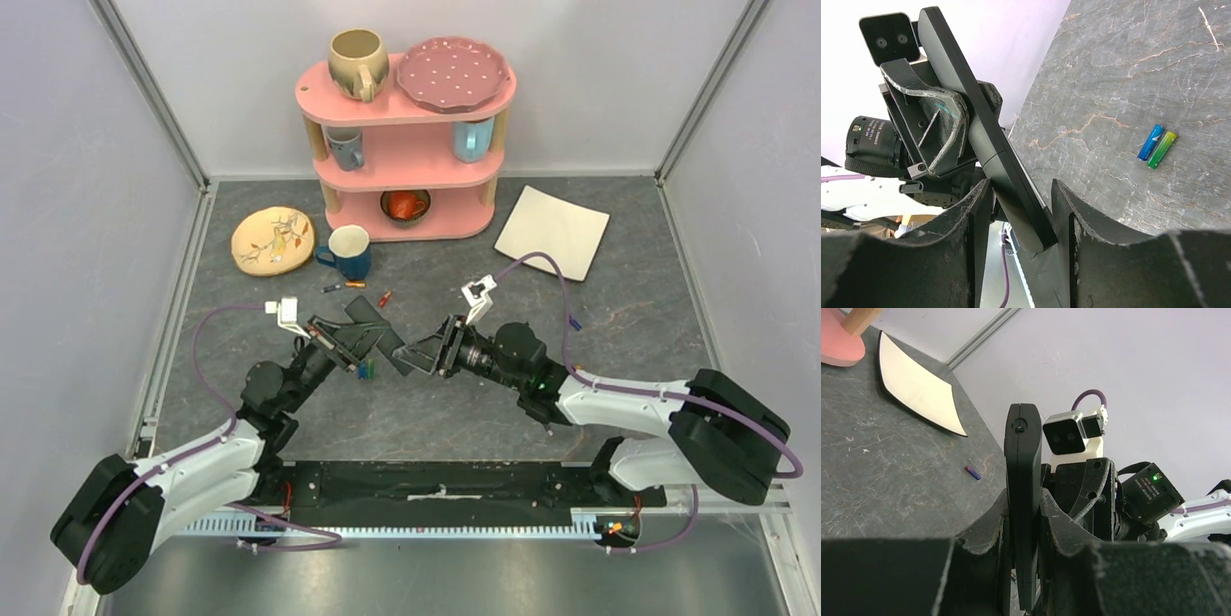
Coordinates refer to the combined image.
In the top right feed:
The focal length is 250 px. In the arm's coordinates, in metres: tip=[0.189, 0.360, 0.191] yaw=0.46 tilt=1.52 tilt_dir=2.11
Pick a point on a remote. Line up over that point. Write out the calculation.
Remote: at (975, 122)
Going straight down, the gripper lands at: (1021, 185)
Error right in the image ≈ 0.013 m (measured in the arm's xy plane; from this camera angle, the point appears left of the landing spot)
Error up in the image ≈ 0.022 m
Image right, in the arm's axes = (cos(yaw), sin(yaw)) = (cos(0.46), sin(0.46)) = (0.896, 0.444)
Image up, in the arm's axes = (-sin(yaw), cos(yaw)) = (-0.444, 0.896)
Move = error right × image right + error up × image up = 0.013 × (0.896, 0.444) + 0.022 × (-0.444, 0.896) = (0.002, 0.025) m
Target = tip + move = (0.189, 0.360) + (0.002, 0.025) = (0.191, 0.385) m
Distance to move = √(0.002² + 0.025²) = 0.025 m
Lined up before the move (within 0.02 m)? 0.025 ≥ 0.02, so no
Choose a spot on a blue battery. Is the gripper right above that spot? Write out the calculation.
Blue battery: at (1151, 142)
Going straight down, the gripper lands at: (1021, 185)
Error right in the image ≈ 0.002 m
Error up in the image ≈ 0.096 m
Image right, in the arm's axes = (cos(yaw), sin(yaw)) = (cos(0.46), sin(0.46)) = (0.896, 0.444)
Image up, in the arm's axes = (-sin(yaw), cos(yaw)) = (-0.444, 0.896)
Move = error right × image right + error up × image up = 0.002 × (0.896, 0.444) + 0.096 × (-0.444, 0.896) = (-0.041, 0.087) m
Target = tip + move = (0.189, 0.360) + (-0.041, 0.087) = (0.148, 0.447) m
Distance to move = √((-0.041)² + 0.087²) = 0.096 m
Lined up (within 0.02 m)? 0.096 ≥ 0.02, so no
